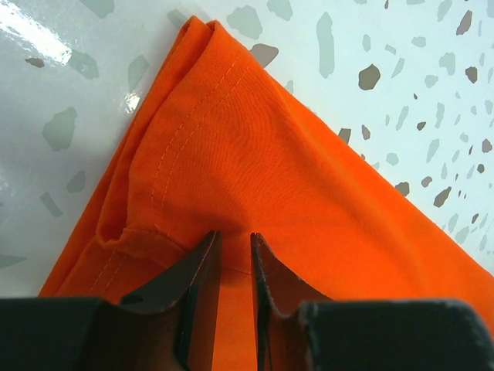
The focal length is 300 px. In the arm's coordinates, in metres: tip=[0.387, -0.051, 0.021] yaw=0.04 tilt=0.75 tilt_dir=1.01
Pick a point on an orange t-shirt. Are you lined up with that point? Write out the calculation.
Orange t-shirt: at (221, 152)
Where the gripper would land if lowered vertically: (227, 230)
Offset right in the image: about -0.003 m
Offset up in the image: about 0.041 m
Image right, in the arm's axes = (cos(yaw), sin(yaw)) = (cos(0.04), sin(0.04)) = (0.999, 0.040)
Image up, in the arm's axes = (-sin(yaw), cos(yaw)) = (-0.040, 0.999)
Move = offset right * image right + offset up * image up = -0.003 * (0.999, 0.040) + 0.041 * (-0.040, 0.999) = (-0.005, 0.041) m
Goal = tip + move = (0.387, -0.051) + (-0.005, 0.041) = (0.382, -0.010) m
Distance to move = sqrt((-0.005)^2 + 0.041^2) = 0.041 m
Lined up (within 0.02 m)? 0.041 >= 0.02, so no
